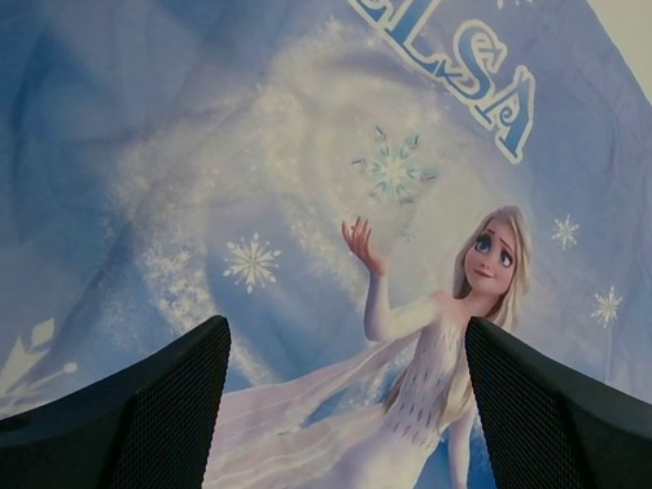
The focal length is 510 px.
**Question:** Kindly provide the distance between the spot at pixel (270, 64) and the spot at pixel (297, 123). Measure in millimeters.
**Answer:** Approximately 44 millimeters

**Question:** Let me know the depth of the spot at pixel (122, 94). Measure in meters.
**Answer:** Approximately 0.330 meters

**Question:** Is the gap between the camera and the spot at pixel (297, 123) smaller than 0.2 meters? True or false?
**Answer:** False

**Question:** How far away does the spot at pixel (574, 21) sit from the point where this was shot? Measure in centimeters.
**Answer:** Approximately 46.8 centimeters

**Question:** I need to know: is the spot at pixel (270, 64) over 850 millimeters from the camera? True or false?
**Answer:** False

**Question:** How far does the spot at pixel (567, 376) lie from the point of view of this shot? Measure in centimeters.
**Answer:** Approximately 9.5 centimeters

